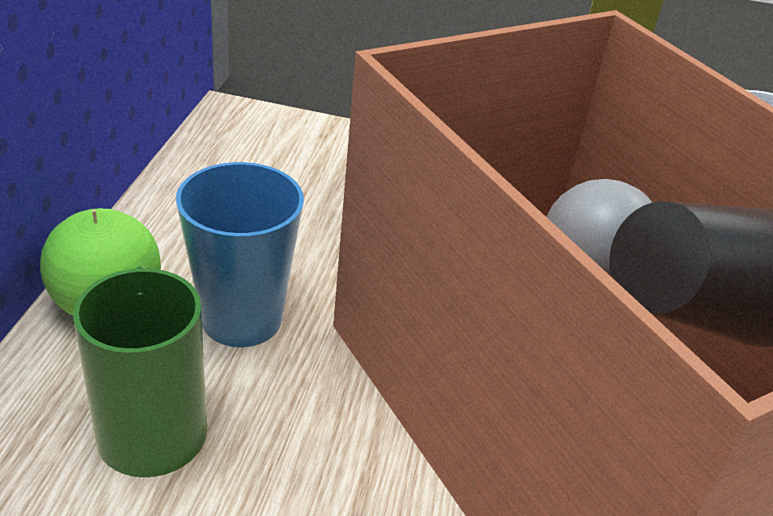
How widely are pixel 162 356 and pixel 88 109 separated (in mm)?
266

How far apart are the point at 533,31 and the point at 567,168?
5.35 inches

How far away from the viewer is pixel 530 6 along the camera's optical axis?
3325 millimetres

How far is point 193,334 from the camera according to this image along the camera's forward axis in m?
0.476

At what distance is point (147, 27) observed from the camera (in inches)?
28.07

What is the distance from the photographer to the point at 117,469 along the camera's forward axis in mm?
520

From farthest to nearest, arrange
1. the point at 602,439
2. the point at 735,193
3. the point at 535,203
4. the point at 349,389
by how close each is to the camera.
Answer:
the point at 535,203 > the point at 349,389 > the point at 735,193 > the point at 602,439

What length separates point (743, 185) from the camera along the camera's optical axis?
52.0 cm

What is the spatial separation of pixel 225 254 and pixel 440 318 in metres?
0.148

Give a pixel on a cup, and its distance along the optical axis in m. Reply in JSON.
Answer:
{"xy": [240, 262], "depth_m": 0.549}

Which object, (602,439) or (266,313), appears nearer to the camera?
(602,439)

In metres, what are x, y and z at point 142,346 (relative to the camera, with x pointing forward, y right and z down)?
(0.540, -0.153, 0.055)

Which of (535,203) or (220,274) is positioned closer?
(220,274)

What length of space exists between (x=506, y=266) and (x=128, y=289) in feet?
0.754

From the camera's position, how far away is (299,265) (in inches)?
27.02

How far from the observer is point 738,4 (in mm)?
3556

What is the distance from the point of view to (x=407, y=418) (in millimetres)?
560

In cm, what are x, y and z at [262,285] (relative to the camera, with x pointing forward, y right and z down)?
(57.2, -8.2, 1.8)
